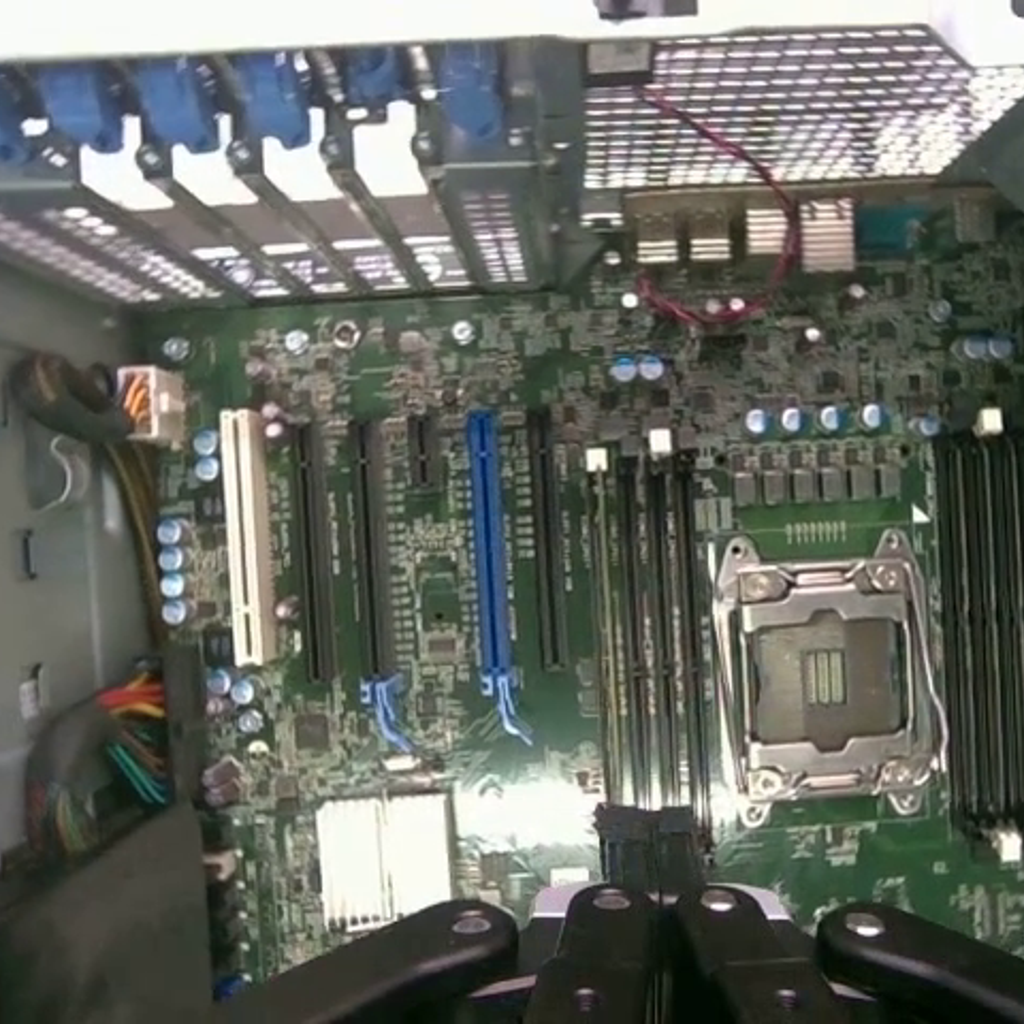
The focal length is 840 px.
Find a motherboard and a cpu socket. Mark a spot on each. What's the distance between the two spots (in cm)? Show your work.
Motherboard: at (525, 564), depth: about 30.3 cm
Cpu socket: at (833, 709), depth: about 30.4 cm
Offset in the image plane: about 12.3 cm
Depth offset = 30.4 - 30.3 = 0.1 cm
Straight-line distance = sqrt(offset in the image plane^2 + depth offset^2) = sqrt(12.3^2 + 0.1^2) = 12.3 cm
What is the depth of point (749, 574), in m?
0.303
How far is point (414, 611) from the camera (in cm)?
30.3
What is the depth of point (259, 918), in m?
0.301
